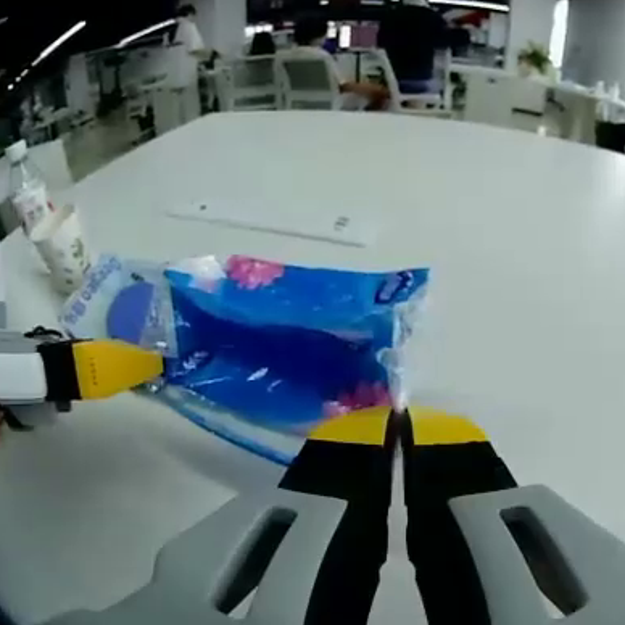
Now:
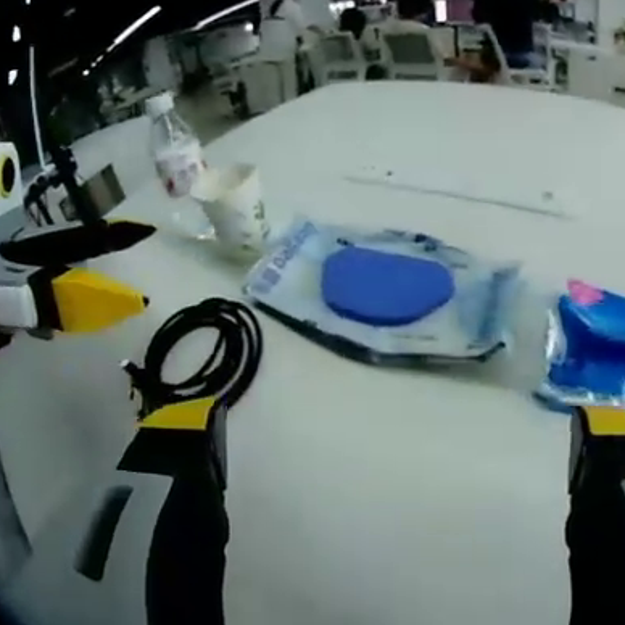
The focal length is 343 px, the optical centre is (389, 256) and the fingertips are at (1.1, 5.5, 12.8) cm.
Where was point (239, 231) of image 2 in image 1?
[62, 267]
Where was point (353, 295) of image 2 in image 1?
[126, 325]
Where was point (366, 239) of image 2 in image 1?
[155, 273]
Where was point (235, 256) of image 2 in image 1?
[62, 289]
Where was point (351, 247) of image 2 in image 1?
[141, 281]
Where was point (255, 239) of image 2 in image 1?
[75, 274]
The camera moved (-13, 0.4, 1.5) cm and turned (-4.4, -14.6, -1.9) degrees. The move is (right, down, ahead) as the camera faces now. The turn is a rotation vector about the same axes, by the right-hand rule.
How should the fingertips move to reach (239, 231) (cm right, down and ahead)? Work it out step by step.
Match in image 1: (62, 267)
Lens distortion: too large to triangulate
Depth by eye ≈ 29.4 cm
Right of the camera ≈ -13.9 cm
Down from the camera ≈ -2.4 cm
From the fingertips = (right, down, depth) − fingertips = (-13.9, -2.4, 29.4) − (1.1, 5.5, 12.8) = (-15.0, -7.9, 16.6) cm
Between the fingers? no
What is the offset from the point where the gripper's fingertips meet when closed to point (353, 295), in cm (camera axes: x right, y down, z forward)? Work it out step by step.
Match in image 1: (126, 325)
Lens distortion: too large to triangulate
Depth by eye ≈ 25.4 cm
Right of the camera = (x − centre x) × depth ÷ focal length = (353 − 389) × 25.4 ÷ 343 = -2.7 cm
Down from the camera = (y − centre y) × depth ÷ focal length = (295 − 256) × 25.4 ÷ 343 = 2.9 cm
From the fingertips = (right, down, depth) − fingertips = (-2.7, 2.9, 25.4) − (1.1, 5.5, 12.8) = (-3.8, -2.6, 12.6) cm
Between the fingers? no
